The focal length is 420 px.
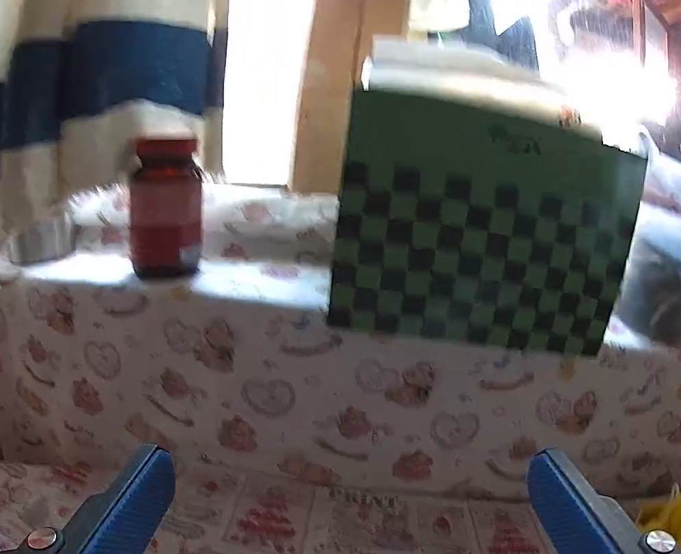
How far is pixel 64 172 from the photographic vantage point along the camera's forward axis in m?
0.22

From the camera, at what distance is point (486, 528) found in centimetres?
25.1

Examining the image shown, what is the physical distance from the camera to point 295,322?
256mm

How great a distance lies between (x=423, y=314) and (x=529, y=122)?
0.12 metres

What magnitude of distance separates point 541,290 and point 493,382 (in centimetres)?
7.7

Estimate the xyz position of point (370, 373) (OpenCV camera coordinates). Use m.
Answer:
(0.019, 0.061, 0.262)

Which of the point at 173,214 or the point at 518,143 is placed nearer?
the point at 518,143

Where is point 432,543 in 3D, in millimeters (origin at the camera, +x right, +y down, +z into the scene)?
(62, 178, 238)

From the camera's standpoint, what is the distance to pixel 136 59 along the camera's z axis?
0.690 feet

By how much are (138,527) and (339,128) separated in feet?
1.19

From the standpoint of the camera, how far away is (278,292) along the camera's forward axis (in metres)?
0.27

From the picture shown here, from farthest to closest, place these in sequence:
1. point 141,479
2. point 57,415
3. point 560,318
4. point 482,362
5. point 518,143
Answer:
point 57,415
point 482,362
point 560,318
point 518,143
point 141,479

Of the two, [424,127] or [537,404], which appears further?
[537,404]

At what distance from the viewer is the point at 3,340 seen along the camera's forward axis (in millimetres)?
278

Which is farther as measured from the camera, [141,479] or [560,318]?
[560,318]

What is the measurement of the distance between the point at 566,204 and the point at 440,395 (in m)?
0.15

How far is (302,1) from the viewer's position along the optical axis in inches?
14.75

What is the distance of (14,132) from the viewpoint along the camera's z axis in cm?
17.4

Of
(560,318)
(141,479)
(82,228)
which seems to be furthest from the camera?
(82,228)

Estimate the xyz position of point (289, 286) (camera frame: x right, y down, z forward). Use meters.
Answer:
(-0.035, 0.007, 0.287)

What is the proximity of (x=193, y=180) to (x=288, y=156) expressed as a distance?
14.3 centimetres

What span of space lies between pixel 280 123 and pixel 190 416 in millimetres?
286

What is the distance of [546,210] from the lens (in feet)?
0.66
